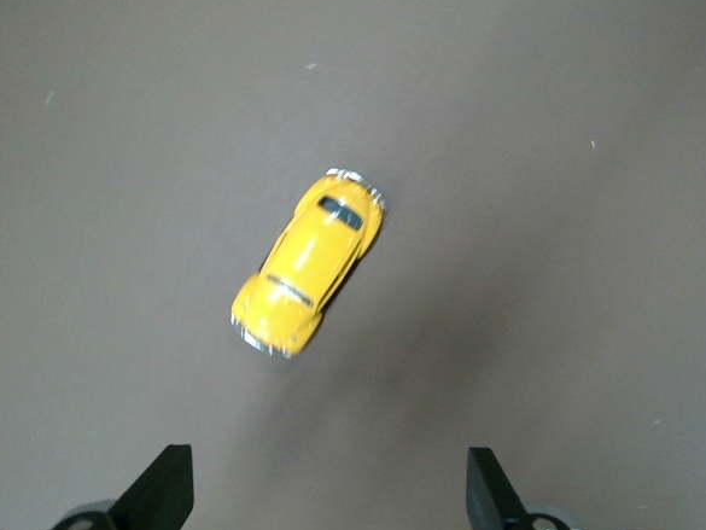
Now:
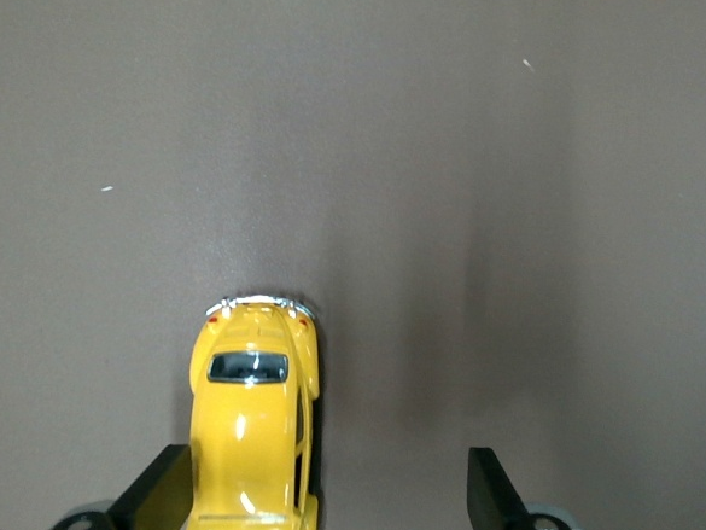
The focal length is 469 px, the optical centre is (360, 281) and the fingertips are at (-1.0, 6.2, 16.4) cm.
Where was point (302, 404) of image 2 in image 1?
[352, 256]
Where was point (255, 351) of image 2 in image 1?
[345, 204]
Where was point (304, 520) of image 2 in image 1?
[311, 320]
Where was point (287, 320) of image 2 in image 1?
[371, 203]
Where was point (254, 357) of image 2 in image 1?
[345, 209]
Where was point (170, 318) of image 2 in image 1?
[302, 160]
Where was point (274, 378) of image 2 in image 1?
[349, 227]
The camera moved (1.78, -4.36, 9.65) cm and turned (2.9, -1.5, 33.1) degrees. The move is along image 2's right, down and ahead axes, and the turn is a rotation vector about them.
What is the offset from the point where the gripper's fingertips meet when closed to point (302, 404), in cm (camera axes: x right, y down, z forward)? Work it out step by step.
Match in image 1: (352, 256)
Lens distortion: small
Corrected for the turn = (352, 256) rotated by (-2.9, 1.5, -33.1) degrees = (358, 283)
Parallax in y = 283 − 404 = -121 px
Pixels from centre = 283 − 281 = 2 px
Depth = (focal length × move down − pixels from centre × move ahead) / parallax = (469 × (-4.36) − 2 × 9.65) / (-121) = (-2044.84 − 19.3) / (-121) = -2064.14 / (-121) = 17.1 cm
Right of the camera = (x − centre x) × depth / focal length = (302 − 360) × 17.1 / 469 = -2.1 cm
Down from the camera = (y − centre y) × depth / focal length = (404 − 281) × 17.1 / 469 = 4.5 cm
From the fingertips = (right, down, depth) − fingertips = (-2.1, 4.5, 17.1) − (-1.0, 6.2, 16.4) = (-1.1, -1.7, 0.7) cm
Would the fingertips close on that exact spot? maybe
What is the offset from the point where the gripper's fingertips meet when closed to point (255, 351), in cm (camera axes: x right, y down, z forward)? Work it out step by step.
Match in image 1: (345, 204)
Lens distortion: small
Corrected for the turn = (345, 204) rotated by (-2.9, 1.5, -33.1) degrees = (324, 244)
Parallax in y = 244 − 351 = -107 px
Pixels from centre = 244 − 281 = -37 px
Depth = (focal length × move down − pixels from centre × move ahead) / parallax = (469 × (-4.36) − (-37) × 9.65) / (-107) = (-2044.84 − (-357.05)) / (-107) = -1687.79 / (-107) = 15.8 cm
Right of the camera = (x − centre x) × depth / focal length = (255 − 360) × 15.8 / 469 = -3.5 cm
Down from the camera = (y − centre y) × depth / focal length = (351 − 281) × 15.8 / 469 = 2.4 cm
From the fingertips = (right, down, depth) − fingertips = (-3.5, 2.4, 15.8) − (-1.0, 6.2, 16.4) = (-2.5, -3.8, -0.6) cm
Would the fingertips close on that exact spot? no
